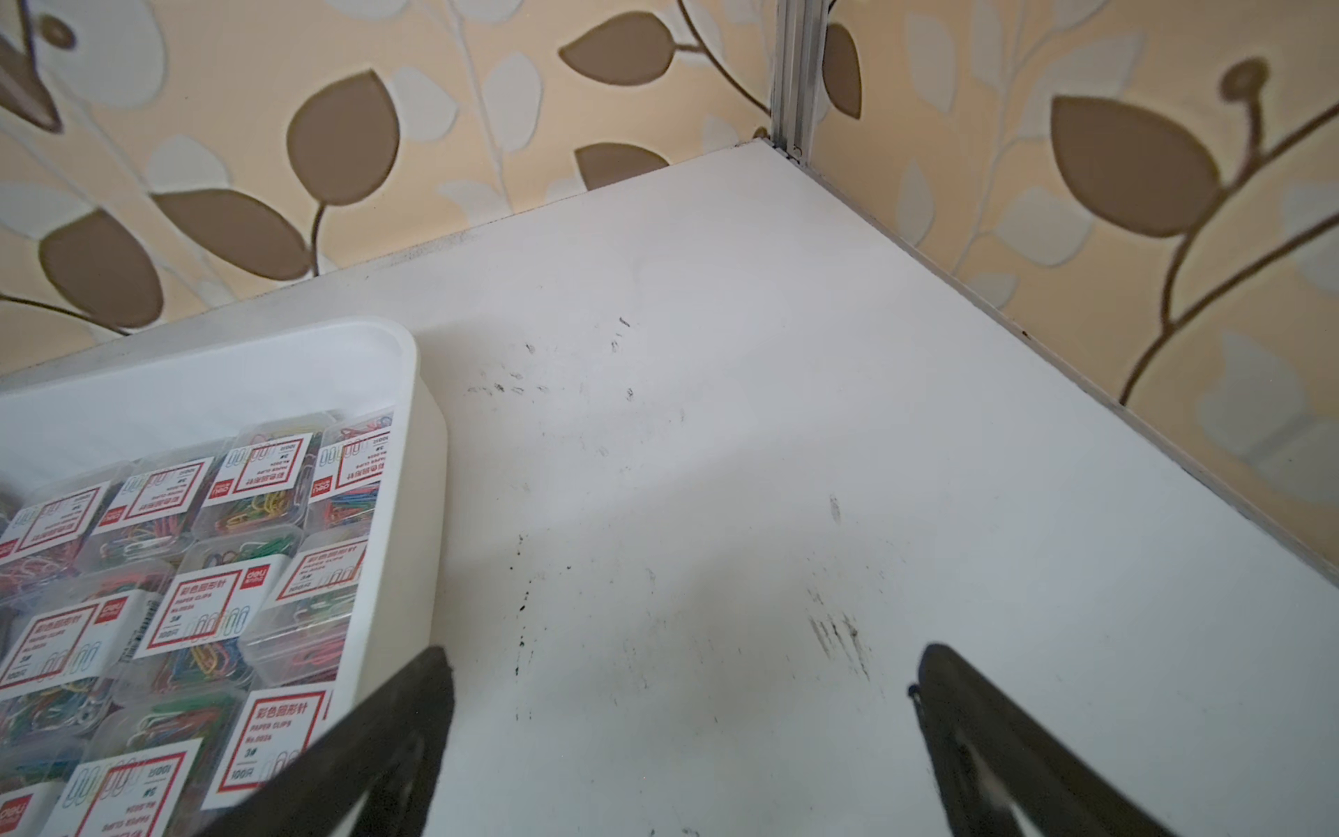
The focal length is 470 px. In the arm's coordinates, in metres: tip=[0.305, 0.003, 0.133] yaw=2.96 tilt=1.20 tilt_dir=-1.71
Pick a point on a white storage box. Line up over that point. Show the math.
White storage box: pixel (356, 370)
Going straight down, the gripper lands at: (718, 768)
Offset right in the picture: about -0.209 m
Offset up in the picture: about 0.182 m
Picture right, in the arm's axes = (cos(yaw), sin(yaw)) = (cos(2.96), sin(2.96)) = (-0.984, 0.181)
Picture up, in the arm's axes = (-sin(yaw), cos(yaw)) = (-0.181, -0.984)
Move = offset right * picture right + offset up * picture up = -0.209 * (-0.984, 0.181) + 0.182 * (-0.181, -0.984) = (0.173, -0.217) m
New position = tip + move = (0.305, 0.003) + (0.173, -0.217) = (0.478, -0.214) m
Distance to move = sqrt(0.173^2 + (-0.217)^2) = 0.278 m
Lined up to begin with (within 0.02 m)? 0.278 >= 0.02, so no
